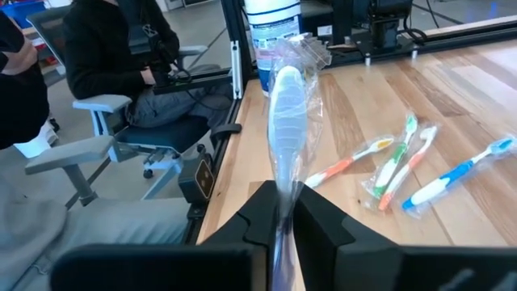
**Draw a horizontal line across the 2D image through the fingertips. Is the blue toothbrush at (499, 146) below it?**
No

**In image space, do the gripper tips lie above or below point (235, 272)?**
Above

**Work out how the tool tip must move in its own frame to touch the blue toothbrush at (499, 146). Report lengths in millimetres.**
Right 299 mm; down 62 mm; forward 218 mm

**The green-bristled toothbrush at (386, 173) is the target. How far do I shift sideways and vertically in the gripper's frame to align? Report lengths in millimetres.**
Right 156 mm; down 97 mm

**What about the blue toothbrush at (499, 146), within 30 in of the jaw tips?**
Yes

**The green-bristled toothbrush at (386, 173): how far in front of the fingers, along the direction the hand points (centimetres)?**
21.2 cm

